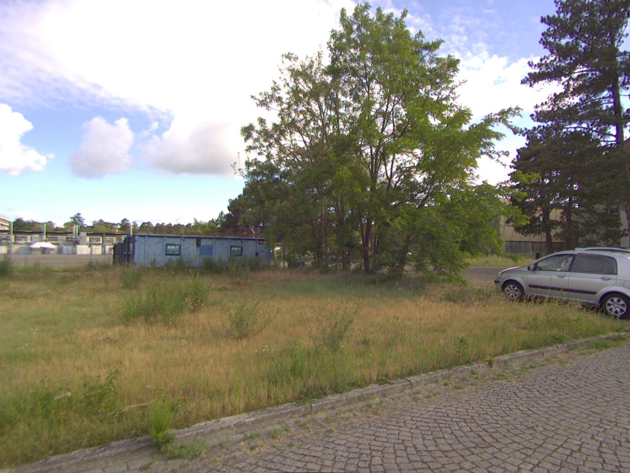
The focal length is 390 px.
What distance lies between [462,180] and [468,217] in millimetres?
1807

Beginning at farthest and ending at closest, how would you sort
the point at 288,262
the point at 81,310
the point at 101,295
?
the point at 288,262 → the point at 101,295 → the point at 81,310

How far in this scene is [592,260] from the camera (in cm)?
945

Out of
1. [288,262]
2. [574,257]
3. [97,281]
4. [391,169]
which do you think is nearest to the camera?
[574,257]

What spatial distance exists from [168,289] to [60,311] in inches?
104

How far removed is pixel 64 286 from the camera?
484 inches

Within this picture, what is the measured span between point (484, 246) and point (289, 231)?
898cm

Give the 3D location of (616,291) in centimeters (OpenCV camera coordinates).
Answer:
(699, 123, 895)

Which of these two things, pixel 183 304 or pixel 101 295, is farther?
pixel 101 295

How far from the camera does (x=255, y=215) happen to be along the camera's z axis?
15042 mm

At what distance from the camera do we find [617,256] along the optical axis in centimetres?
907

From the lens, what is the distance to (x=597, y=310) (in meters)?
9.45

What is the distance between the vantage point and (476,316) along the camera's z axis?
7.90 meters

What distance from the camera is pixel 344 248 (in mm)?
16735

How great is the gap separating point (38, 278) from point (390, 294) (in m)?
11.7

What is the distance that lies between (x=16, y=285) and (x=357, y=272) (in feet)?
35.7

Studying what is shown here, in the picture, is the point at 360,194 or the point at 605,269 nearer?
the point at 605,269

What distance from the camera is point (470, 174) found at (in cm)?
1538

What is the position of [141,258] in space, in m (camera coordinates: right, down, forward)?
(-7.42, 0.90, 16.64)

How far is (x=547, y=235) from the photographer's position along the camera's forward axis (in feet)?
180

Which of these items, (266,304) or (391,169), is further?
(391,169)

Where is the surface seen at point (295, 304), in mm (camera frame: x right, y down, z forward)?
(-454, 1552, 9241)

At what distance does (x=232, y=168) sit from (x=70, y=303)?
11.3m
